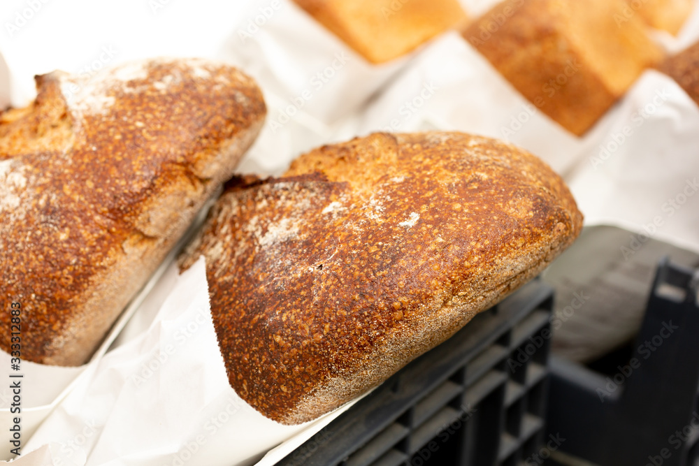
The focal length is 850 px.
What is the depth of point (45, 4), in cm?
59.4
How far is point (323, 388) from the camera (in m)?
0.433
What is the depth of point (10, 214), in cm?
46.0
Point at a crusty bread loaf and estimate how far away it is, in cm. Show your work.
Location: (370, 260)
Opposite edges: (217, 333), (555, 174)
Size in pixels = sqrt((555 - 217)**2 + (333 - 174)**2) = 374 px
Actual size ~ 19.0 cm
Distance = focal length * actual size / size in pixels = 850 * 19.0 / 374 = 43.2 cm
